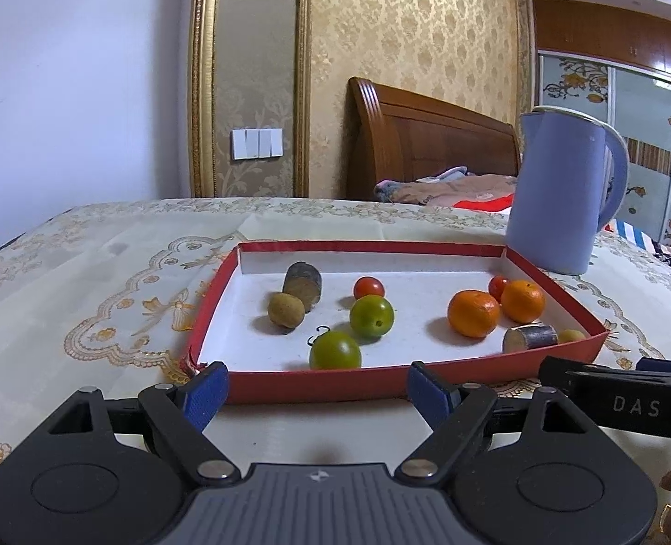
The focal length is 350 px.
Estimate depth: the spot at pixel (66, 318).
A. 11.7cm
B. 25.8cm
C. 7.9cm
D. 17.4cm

B

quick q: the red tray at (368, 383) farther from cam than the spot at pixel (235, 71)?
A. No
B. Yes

A

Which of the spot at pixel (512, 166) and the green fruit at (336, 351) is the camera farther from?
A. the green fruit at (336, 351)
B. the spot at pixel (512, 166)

B

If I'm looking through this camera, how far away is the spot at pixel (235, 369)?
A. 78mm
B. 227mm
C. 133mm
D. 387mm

B

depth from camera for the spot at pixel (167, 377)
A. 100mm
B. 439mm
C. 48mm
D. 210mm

D

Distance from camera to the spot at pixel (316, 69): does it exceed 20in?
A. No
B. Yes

B

